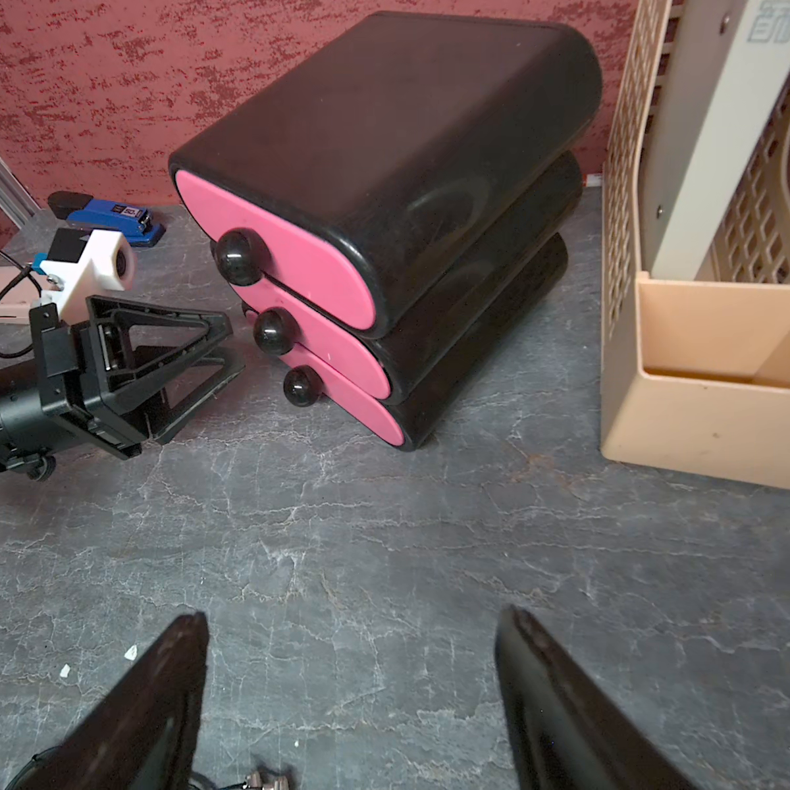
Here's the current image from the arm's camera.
For the black knob at (241, 251), the width is 0.03 m.
The estimated depth of the black knob at (241, 251) from the camera is 0.24 m.
